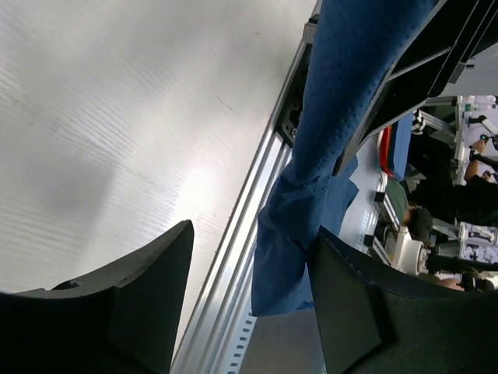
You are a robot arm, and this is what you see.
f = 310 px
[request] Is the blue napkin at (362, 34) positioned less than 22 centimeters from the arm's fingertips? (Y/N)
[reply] Y
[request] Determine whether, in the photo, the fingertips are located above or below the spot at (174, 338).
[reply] above
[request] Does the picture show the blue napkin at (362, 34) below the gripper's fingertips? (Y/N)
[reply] N
